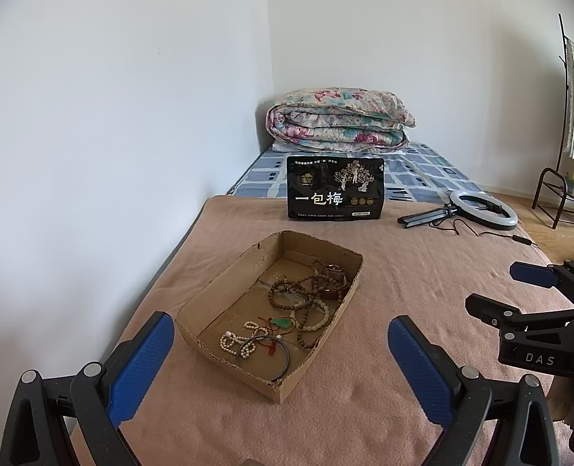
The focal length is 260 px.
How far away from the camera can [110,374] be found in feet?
0.21

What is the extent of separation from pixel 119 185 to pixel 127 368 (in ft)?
1.30

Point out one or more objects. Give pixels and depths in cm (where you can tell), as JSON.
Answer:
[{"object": "dark bangle", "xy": [265, 353]}, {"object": "white pearl strand", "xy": [235, 341]}, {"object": "pink-brown blanket", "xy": [405, 271], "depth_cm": 45.8}, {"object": "folded tripod", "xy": [428, 216], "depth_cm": 60.2}, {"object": "folded floral quilt", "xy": [337, 121], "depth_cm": 117.1}, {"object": "shallow cardboard box", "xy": [210, 296], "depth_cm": 36.0}]

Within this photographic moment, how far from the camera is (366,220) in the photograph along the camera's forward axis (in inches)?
24.65

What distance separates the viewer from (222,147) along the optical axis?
809mm

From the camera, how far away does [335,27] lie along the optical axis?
49.63 inches

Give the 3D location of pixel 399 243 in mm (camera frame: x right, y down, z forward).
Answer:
(247, 21, 537)

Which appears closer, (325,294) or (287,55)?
(325,294)

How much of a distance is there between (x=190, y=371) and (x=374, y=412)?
24.3 centimetres

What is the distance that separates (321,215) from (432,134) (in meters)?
1.45

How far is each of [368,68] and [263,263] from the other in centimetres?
155.1

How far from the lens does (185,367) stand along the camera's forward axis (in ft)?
1.00

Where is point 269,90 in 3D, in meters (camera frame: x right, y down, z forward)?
(-0.101, -0.864, 1.409)

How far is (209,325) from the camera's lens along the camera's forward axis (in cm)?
36.0

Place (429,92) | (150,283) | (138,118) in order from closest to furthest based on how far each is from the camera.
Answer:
(138,118) < (150,283) < (429,92)

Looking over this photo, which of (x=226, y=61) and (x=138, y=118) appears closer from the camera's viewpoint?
(x=138, y=118)

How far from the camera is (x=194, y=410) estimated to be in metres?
0.25

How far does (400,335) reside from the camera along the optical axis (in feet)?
0.33
